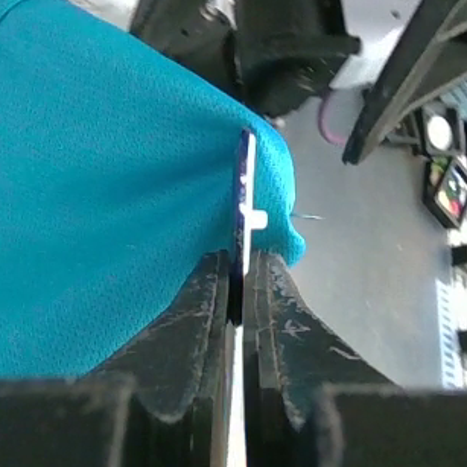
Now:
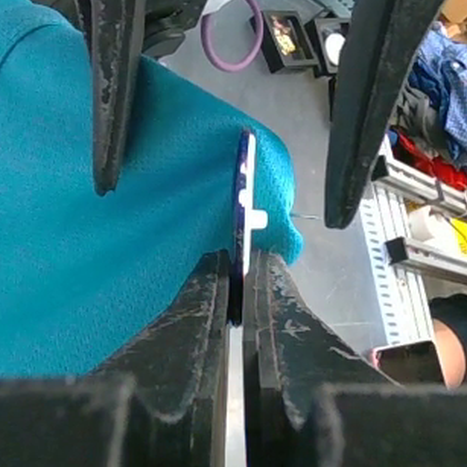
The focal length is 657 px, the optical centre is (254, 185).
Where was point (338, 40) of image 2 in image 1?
[440, 123]
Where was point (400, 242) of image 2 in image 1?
out of view
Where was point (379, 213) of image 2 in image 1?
[455, 301]
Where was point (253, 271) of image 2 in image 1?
on the gripper
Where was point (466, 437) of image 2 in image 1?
on the gripper
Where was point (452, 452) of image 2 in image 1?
on the gripper
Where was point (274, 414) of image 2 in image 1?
on the gripper
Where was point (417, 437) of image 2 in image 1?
on the gripper
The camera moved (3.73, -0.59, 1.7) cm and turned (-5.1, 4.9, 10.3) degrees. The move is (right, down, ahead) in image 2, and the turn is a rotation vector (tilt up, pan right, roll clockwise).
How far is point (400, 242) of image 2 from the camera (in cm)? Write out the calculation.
In image 1: out of view, so can't triangulate
Depth ≈ 79.7 cm
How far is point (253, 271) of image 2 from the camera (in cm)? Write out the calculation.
In image 1: it moves with the camera, so can't triangulate
Depth ≈ 12.5 cm
